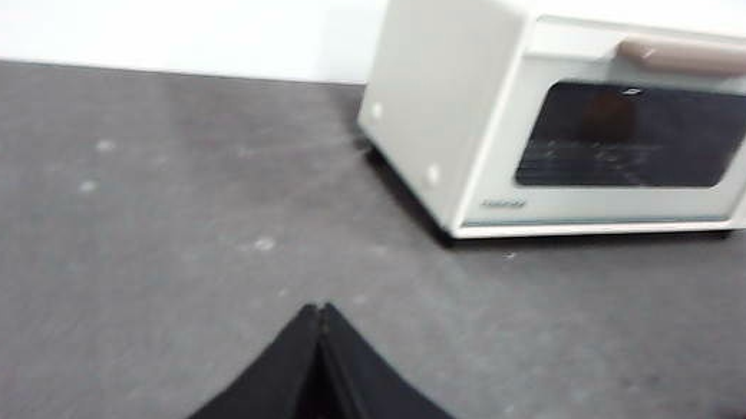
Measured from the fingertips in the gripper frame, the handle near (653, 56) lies 221mm to the right, 5mm up and 333mm forward.
